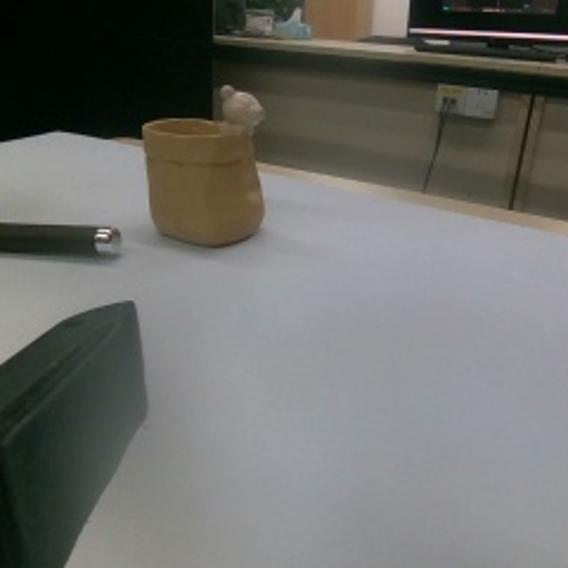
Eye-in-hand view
Q1. Before I do anything, I need to know how wide the cup located at (207, 199) is. Give it in m. No need to be exact. Tell me briefly.
A1. About 0.07 m, judging by the image.

